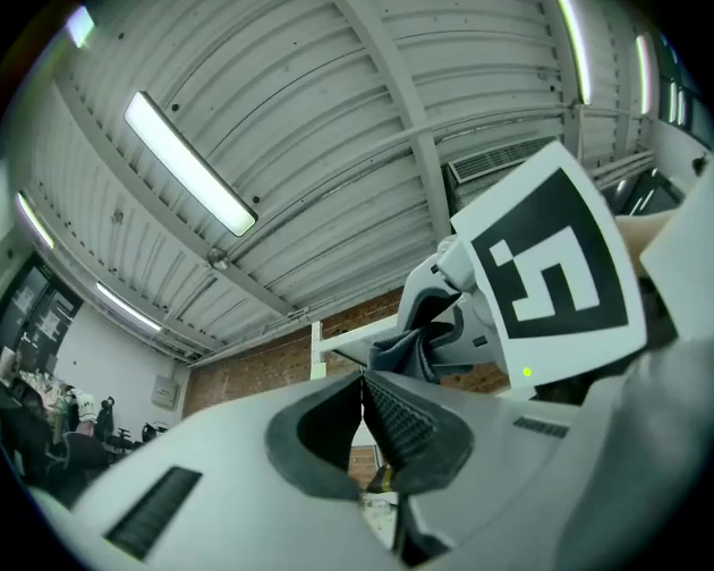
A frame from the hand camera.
Where in the image can you see a white ribbed ceiling?
=> (x=334, y=130)
I want to know how far the surface at (x=306, y=305) is from the camera. Use cm. A rough figure will do. Write numbers in words.
=> Two hundred twenty-one centimetres.
